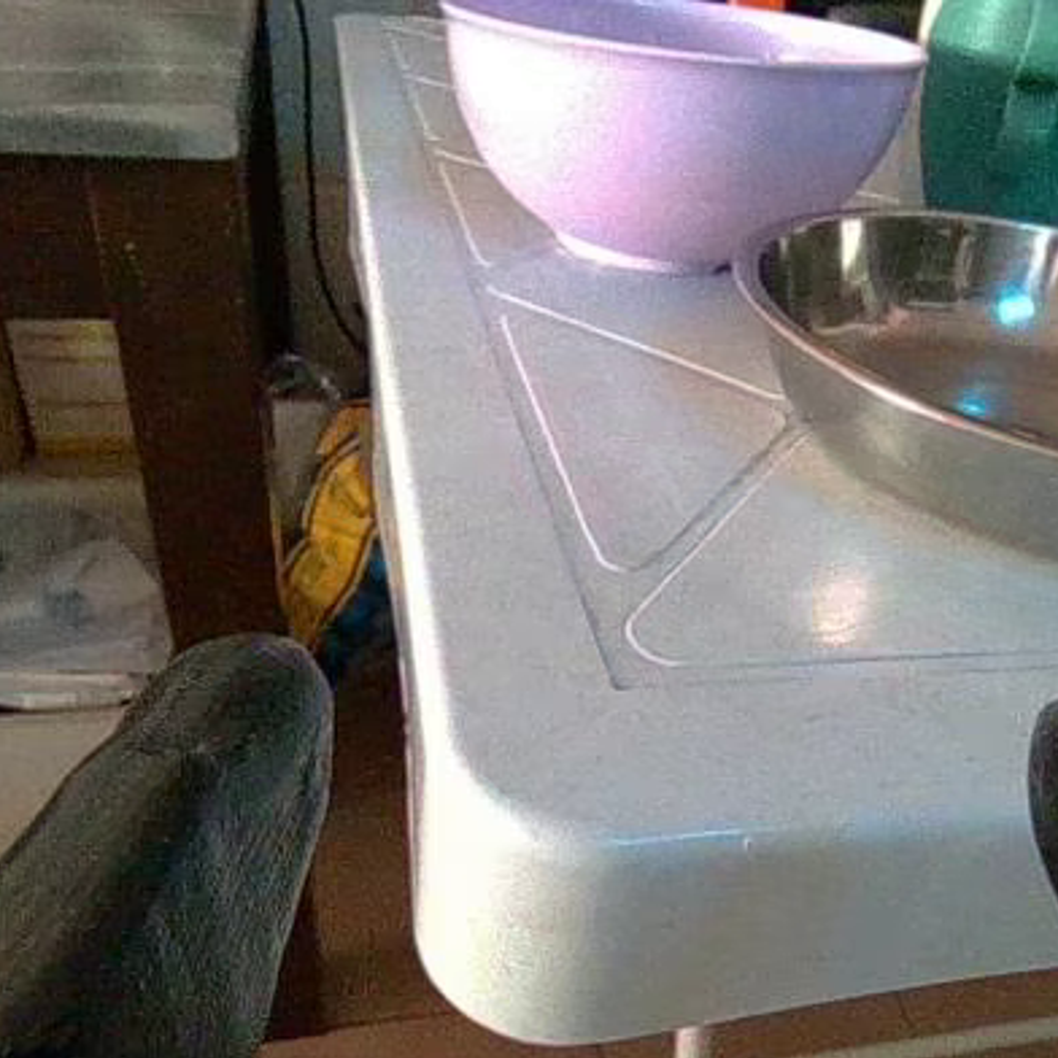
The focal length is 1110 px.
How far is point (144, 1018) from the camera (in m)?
0.065
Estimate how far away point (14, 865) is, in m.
0.067
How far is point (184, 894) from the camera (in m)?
0.070
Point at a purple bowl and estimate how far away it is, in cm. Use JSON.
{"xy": [665, 128], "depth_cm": 28.7}
